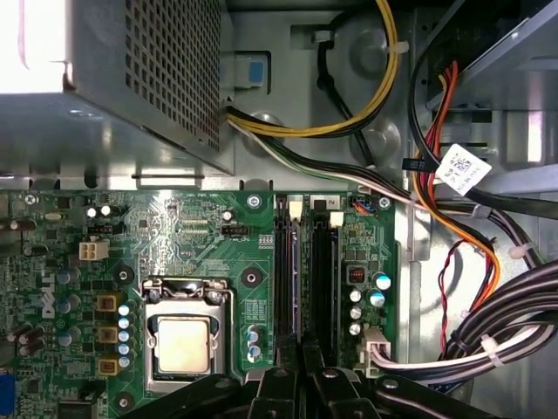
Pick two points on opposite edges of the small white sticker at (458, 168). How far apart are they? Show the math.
Actual span ≈ 1.3 cm
Edge pixels: (443, 158), (478, 182)
Span in pixels = √((478 − 443)² + (182 − 158)²) = 42 px
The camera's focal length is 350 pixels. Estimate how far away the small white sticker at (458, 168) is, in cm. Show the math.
Distance from the camera = focal length × actual span / span in pixels = 350 × 1.3 / 42 = 10.8 cm
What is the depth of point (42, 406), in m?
0.203
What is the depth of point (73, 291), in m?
0.201
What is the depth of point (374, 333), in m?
0.179
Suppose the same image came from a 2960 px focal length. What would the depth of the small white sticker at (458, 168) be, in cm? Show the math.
Distance from the camera = focal length × actual span / span in pixels = 2960 × 1.3 / 42 = 91.6 cm
